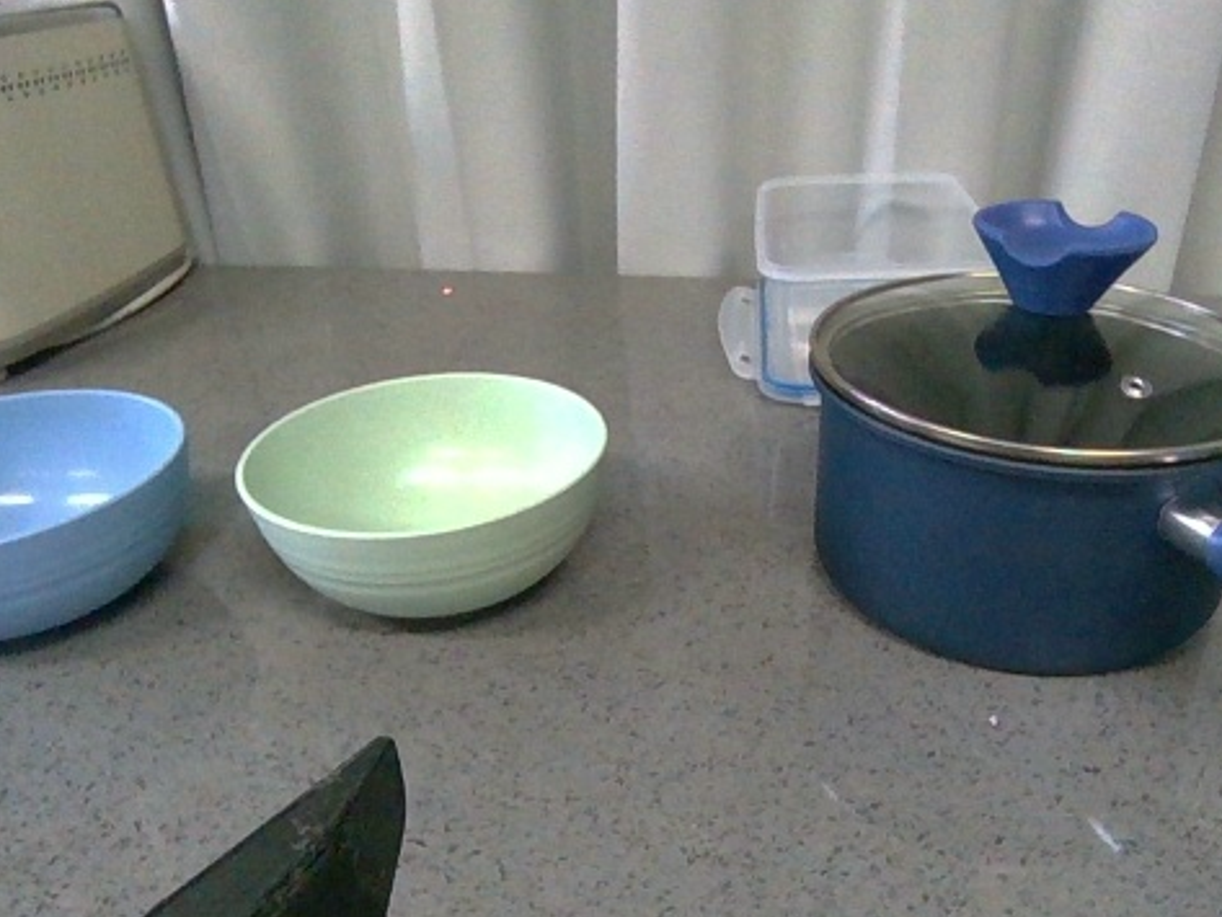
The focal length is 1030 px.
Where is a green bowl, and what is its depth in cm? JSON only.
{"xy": [424, 497], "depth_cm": 42.7}
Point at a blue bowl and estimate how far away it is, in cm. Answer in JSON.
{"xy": [40, 499], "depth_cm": 42.5}
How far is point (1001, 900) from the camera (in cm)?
26.9
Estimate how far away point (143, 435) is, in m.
0.419
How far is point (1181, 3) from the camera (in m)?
0.603
